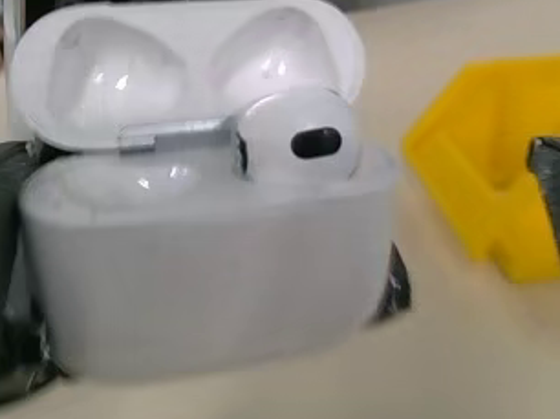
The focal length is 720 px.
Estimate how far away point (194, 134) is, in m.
0.10
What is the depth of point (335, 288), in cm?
9.6
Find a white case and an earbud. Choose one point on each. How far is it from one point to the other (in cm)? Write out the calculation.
White case: at (176, 264), depth ≈ 9.0 cm
Earbud: at (299, 136), depth ≈ 9.6 cm
Gap in the image plane ≈ 2.2 cm
Depth gap = 9.6 − 9.0 = 0.6 cm
Total distance = √(gap in the image plane² + depth gap²) = √(2.2² + 0.6²) = 2.3 cm
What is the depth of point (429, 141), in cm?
42.3
